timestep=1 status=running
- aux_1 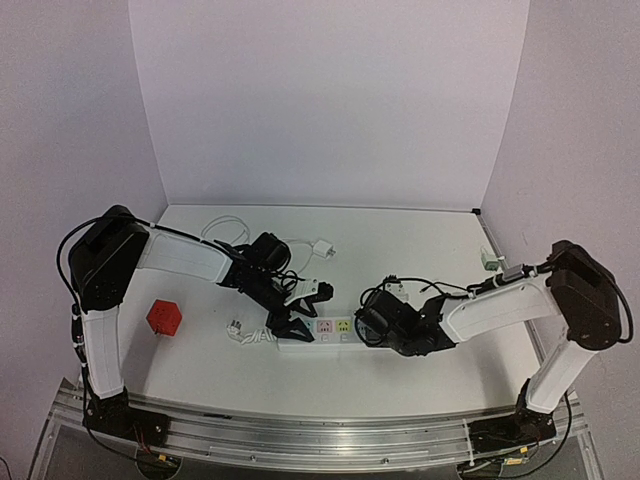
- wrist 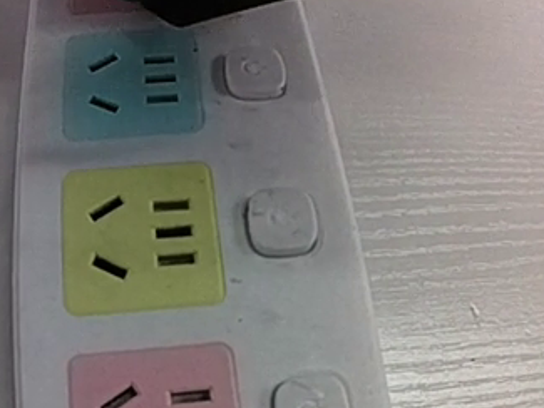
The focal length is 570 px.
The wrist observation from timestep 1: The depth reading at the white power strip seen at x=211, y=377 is 10.8 cm.
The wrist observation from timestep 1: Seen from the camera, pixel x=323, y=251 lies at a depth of 12.5 cm.
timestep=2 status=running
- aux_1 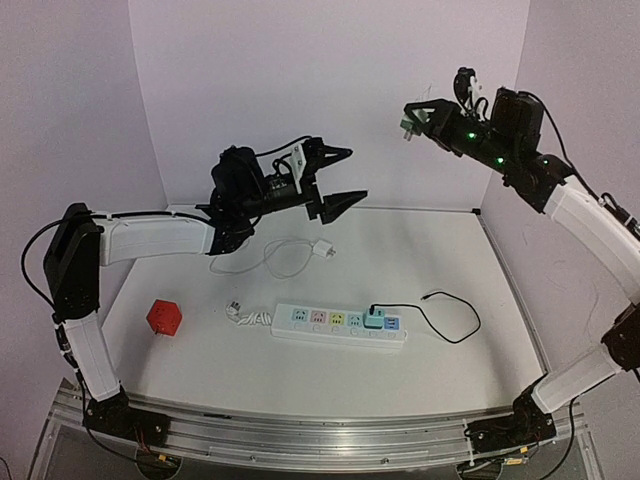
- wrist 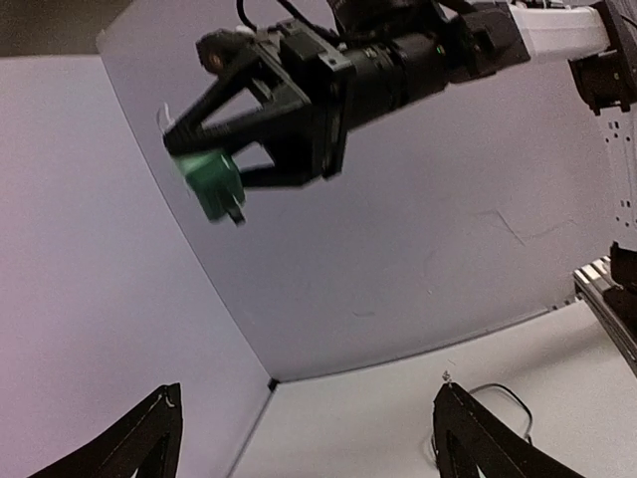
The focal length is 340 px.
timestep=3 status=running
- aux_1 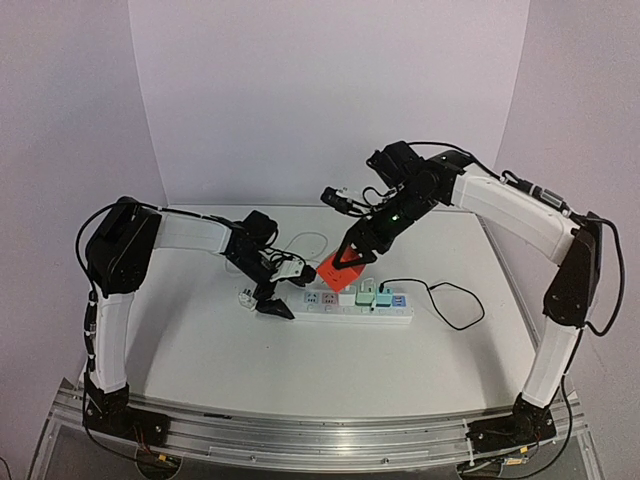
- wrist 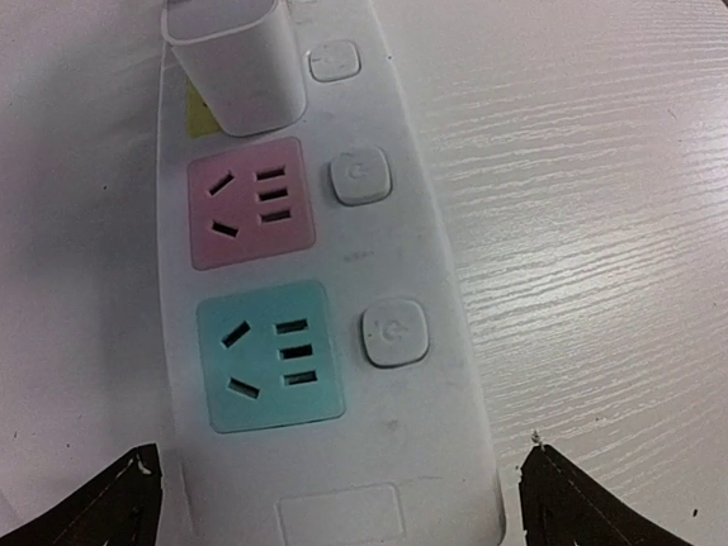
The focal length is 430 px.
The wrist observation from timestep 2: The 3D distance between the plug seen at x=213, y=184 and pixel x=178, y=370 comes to 53.4 cm.
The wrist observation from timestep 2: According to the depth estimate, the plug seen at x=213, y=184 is 17.4 cm from the camera.
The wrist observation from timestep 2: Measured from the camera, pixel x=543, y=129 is 47.8 cm away.
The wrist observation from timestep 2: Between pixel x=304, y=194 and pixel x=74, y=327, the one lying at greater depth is pixel x=304, y=194.
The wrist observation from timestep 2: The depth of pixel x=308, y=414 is 62.2 cm.
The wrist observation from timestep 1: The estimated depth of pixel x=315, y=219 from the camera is 12.8 cm.
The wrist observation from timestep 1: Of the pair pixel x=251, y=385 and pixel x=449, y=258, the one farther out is pixel x=449, y=258.
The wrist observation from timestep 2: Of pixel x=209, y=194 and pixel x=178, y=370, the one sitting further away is pixel x=178, y=370.
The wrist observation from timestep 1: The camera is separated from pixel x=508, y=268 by 16.6 cm.
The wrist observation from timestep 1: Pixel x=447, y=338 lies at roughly 15.3 cm from the camera.
